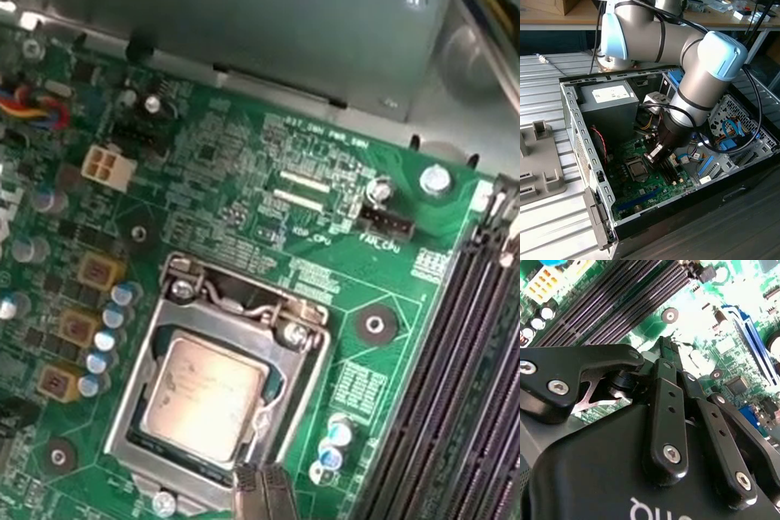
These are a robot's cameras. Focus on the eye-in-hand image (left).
Let's figure out how wide the cpu @ x=203, y=398 is. I need it in inches.
1.2 in
Depth of the cpu @ x=203, y=398 from the viewer in inches?
6.8 in
Give me the depth of the green motherboard @ x=15, y=348. I need it in inches.
7.6 in
